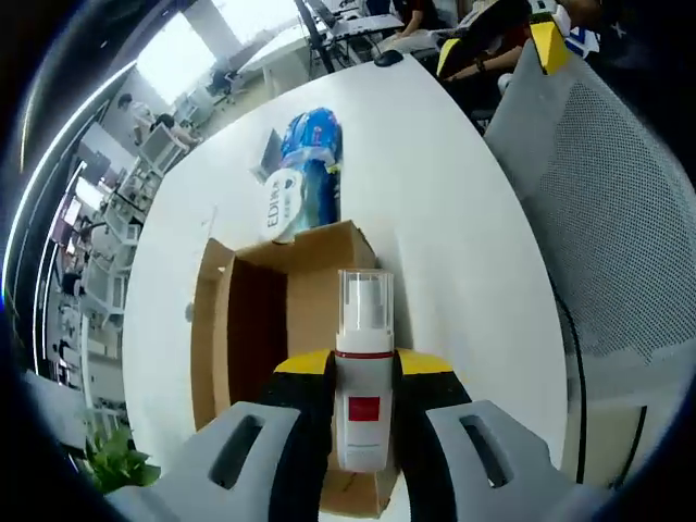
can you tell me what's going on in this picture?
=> a gripper is holding a white bottle with a clear cap over an open cardboard box on a white table, with an office in the background.
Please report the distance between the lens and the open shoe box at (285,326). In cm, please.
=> 28.9 centimetres.
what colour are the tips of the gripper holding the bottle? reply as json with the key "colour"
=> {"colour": "yellow"}
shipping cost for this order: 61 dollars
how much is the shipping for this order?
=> 61 dollars
